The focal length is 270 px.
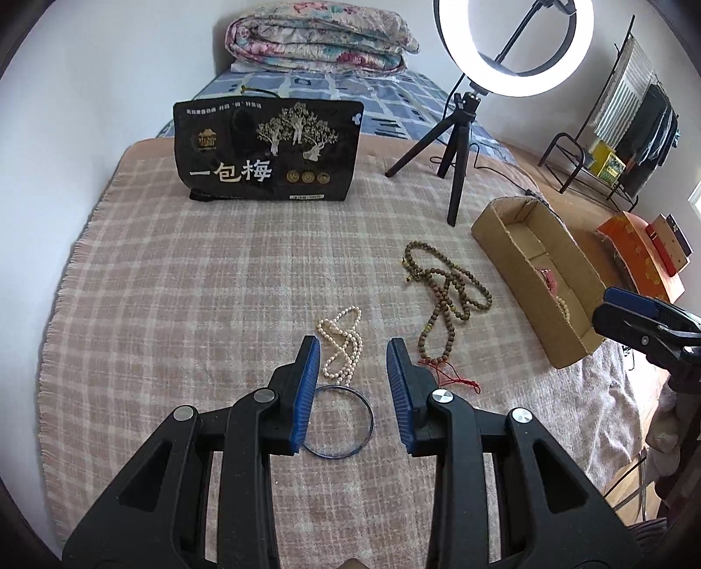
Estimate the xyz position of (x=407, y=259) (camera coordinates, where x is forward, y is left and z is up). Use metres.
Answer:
(0.331, -0.071, 0.032)

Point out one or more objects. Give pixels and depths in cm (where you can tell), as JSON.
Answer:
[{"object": "folded quilt", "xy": [319, 39]}, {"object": "white pearl necklace", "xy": [343, 343]}, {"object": "open cardboard box", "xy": [503, 236], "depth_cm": 31.7}, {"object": "thin dark bangle", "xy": [345, 422]}, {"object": "long brown bead necklace", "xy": [446, 302]}, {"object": "clothes rack", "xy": [621, 131]}]

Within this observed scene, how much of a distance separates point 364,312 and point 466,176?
1.293 feet

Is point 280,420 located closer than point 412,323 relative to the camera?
Yes

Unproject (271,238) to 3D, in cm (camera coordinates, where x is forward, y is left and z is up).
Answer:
(31.3, 9.5, 5.5)

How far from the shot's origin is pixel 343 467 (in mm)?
198

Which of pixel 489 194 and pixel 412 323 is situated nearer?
pixel 412 323

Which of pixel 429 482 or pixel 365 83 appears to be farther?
pixel 365 83

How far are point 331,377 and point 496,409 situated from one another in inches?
7.30

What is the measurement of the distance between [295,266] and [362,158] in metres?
0.262

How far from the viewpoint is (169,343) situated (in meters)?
0.220

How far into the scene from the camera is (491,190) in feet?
1.561

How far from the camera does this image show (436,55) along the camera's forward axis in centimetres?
110.2

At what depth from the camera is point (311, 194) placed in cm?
34.6

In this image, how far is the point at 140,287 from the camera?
0.240m

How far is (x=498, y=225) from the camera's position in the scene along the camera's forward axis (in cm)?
32.2

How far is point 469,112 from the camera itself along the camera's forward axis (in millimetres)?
292

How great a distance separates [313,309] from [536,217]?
16.92 inches
